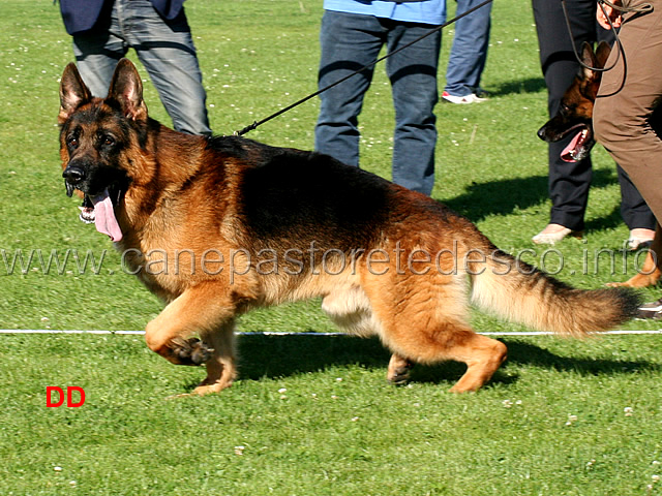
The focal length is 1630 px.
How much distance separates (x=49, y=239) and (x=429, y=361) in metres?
5.36

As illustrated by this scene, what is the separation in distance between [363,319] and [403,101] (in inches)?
161

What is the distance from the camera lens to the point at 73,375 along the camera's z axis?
349 inches

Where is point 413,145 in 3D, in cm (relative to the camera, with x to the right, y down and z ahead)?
(66, -82, 1305)

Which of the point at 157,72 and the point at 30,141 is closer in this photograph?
the point at 157,72

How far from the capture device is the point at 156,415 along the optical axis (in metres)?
8.09

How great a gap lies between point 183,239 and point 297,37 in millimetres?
23117

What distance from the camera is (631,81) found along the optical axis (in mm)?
9289

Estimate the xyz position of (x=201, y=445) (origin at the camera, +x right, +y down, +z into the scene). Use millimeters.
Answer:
(-598, 913, 7531)

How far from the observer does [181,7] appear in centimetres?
1176

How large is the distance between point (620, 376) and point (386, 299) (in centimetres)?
144

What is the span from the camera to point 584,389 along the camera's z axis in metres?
8.72

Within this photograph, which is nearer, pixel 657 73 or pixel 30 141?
pixel 657 73

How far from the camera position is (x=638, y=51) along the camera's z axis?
9164mm

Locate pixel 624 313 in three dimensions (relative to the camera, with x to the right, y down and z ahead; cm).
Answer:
(149, 33, 832)

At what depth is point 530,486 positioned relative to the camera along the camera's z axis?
6.87 meters

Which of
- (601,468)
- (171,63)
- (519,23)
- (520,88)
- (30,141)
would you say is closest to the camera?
(601,468)

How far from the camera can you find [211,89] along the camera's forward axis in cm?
2361

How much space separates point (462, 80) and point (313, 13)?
1352 cm

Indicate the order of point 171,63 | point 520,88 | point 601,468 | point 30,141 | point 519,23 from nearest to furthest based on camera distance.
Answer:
point 601,468
point 171,63
point 30,141
point 520,88
point 519,23

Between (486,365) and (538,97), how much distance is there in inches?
595

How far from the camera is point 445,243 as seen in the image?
8555 millimetres

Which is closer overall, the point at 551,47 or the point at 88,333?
the point at 88,333
